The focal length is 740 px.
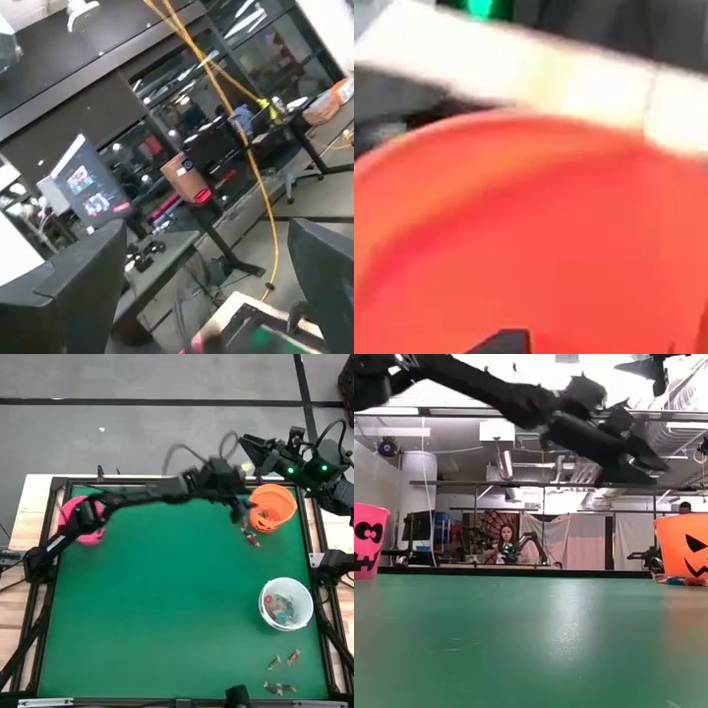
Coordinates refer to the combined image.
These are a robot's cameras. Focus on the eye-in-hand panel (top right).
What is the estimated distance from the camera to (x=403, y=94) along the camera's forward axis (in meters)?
0.434

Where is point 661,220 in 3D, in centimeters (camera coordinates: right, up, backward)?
(4.9, -1.6, -27.1)

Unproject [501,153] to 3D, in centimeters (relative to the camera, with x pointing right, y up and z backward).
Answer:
(-1.0, 0.8, -27.4)

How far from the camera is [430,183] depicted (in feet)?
0.874

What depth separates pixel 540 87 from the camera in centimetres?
47.6

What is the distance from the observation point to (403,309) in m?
0.283

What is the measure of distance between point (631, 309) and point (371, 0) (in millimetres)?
2061

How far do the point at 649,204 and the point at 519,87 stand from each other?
8.54 inches

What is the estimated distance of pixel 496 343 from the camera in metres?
0.099

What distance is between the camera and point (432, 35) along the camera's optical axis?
0.509 meters

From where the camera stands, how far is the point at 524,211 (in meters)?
0.291

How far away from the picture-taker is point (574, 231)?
0.965ft

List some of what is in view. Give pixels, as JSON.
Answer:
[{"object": "orange bucket", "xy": [524, 316]}]

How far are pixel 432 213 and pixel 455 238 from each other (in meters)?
0.018

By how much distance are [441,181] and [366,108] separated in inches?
6.48
